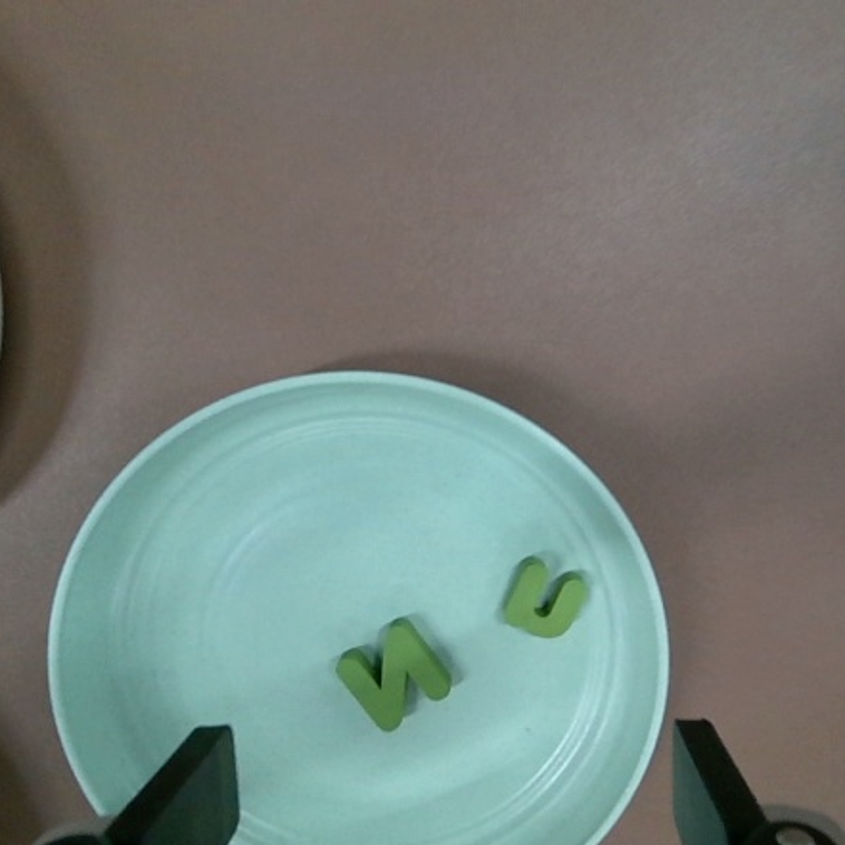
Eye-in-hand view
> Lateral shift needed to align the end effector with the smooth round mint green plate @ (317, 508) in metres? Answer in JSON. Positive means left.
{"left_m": 0.05}
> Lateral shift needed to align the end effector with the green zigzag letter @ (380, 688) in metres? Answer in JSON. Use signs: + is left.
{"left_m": 0.03}
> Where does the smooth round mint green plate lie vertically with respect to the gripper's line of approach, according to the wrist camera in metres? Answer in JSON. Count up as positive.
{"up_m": 0.03}
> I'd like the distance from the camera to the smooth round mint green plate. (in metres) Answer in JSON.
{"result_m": 0.25}
